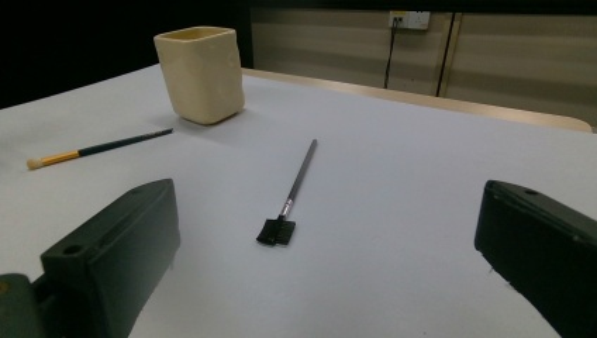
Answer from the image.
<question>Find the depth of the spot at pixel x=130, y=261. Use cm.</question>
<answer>6.7 centimeters.</answer>
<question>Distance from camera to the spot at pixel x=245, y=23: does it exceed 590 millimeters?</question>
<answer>Yep.</answer>
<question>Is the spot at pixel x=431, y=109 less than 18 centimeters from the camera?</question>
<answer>Nope.</answer>
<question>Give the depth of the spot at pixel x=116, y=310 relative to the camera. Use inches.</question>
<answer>2.5 inches.</answer>
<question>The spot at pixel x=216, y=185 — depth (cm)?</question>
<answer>29.9 centimeters.</answer>
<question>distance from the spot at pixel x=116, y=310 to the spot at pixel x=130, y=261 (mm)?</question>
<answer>10 millimeters.</answer>
